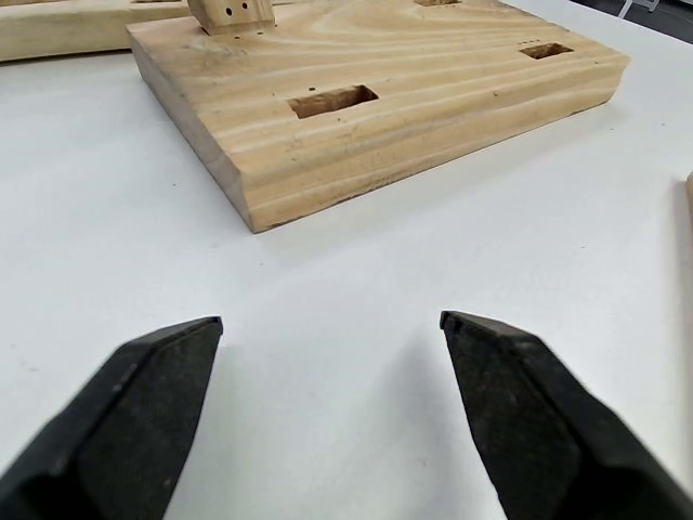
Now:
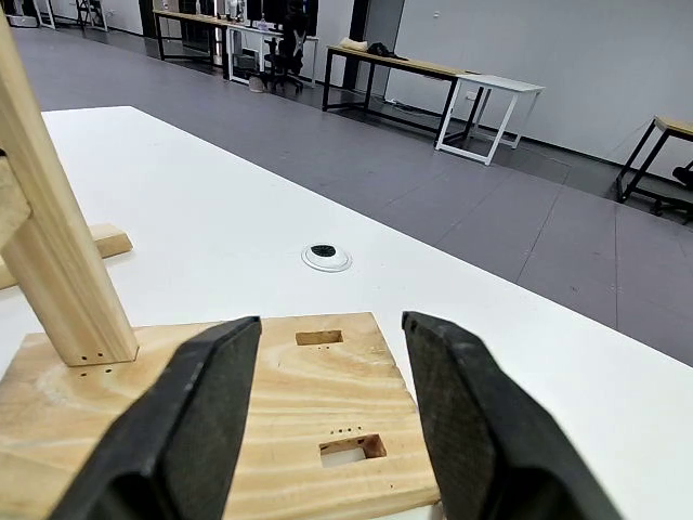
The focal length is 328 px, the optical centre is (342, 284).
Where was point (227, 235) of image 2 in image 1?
out of view
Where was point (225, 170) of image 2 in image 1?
out of view
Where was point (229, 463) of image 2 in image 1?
on the gripper
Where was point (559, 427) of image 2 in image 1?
on the gripper
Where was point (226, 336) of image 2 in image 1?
on the gripper
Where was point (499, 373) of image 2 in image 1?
on the gripper
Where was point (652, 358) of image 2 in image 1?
out of view
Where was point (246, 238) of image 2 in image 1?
out of view
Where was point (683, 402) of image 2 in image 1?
out of view
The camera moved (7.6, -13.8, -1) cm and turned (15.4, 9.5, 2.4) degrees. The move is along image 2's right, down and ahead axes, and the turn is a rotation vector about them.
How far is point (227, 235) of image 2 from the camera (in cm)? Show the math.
Match in image 1: out of view, so can't triangulate
Depth ~ 37.3 cm
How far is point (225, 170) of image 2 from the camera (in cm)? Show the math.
Match in image 1: out of view, so can't triangulate
Depth ~ 50.8 cm
